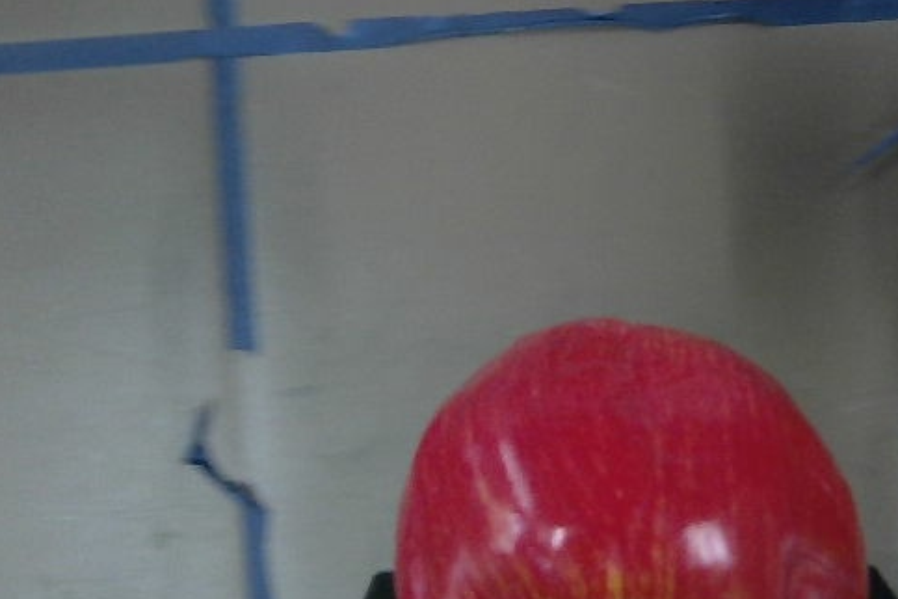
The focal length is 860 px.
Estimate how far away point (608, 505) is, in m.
0.114
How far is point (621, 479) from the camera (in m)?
0.116
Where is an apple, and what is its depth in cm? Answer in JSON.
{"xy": [631, 545], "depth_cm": 11.1}
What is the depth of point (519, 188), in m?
0.293
